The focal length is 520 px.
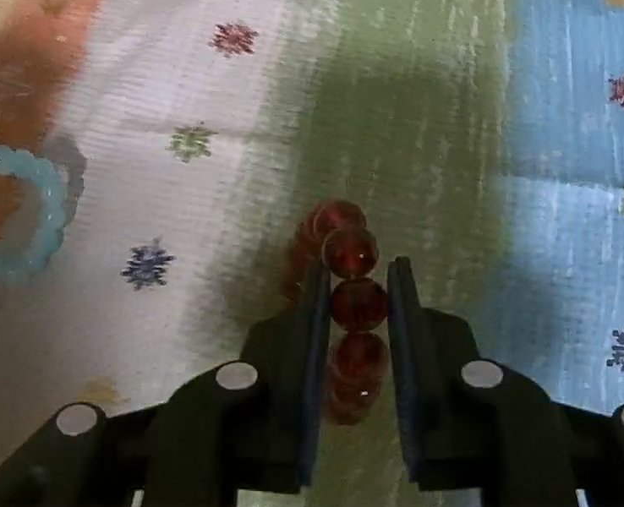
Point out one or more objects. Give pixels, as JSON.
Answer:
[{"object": "pale blue bracelet", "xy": [10, 215]}]

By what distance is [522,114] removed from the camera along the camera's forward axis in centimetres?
19.9

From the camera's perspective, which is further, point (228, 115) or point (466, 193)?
point (228, 115)

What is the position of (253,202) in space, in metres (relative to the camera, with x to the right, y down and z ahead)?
(-0.023, -0.020, 0.205)

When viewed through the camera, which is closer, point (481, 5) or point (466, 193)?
point (466, 193)

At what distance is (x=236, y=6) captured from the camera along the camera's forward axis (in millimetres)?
243

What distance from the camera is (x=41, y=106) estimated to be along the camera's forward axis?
24.2 cm

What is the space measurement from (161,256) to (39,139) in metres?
0.10

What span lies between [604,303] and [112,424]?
6.52 inches

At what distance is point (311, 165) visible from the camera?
0.21m

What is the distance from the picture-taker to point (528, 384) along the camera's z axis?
0.256ft

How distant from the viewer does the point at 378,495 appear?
0.537 ft

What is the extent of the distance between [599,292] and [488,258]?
45mm

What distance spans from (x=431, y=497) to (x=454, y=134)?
0.460 ft

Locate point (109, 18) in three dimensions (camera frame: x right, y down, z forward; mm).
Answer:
(-117, -126, 254)

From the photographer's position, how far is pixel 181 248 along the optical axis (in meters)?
0.20

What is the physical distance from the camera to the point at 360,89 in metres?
0.22
